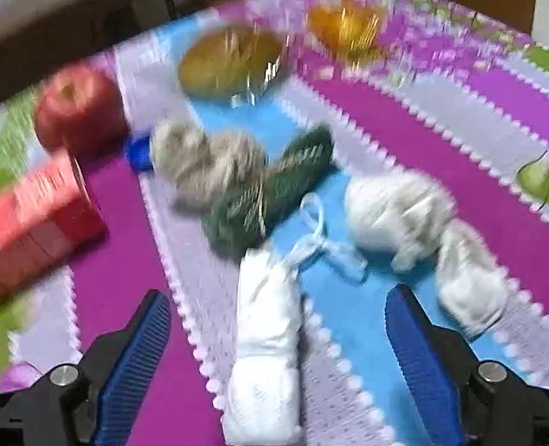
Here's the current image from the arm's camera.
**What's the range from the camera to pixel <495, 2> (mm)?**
1476 mm

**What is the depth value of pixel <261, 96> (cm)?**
31.2 cm

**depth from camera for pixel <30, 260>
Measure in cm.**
21.4 cm

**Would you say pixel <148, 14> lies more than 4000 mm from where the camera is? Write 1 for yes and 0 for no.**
0

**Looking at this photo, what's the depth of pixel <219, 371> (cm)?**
16.9 cm

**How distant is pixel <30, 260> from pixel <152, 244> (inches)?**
3.3 in

